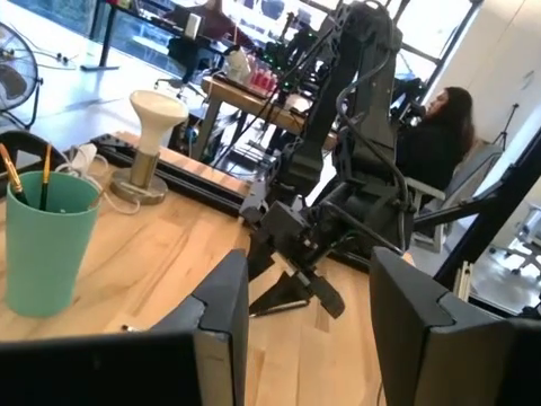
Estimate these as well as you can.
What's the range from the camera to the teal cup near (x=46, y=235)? Approx. 31.8 cm
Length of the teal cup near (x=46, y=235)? Approx. 14.5 cm
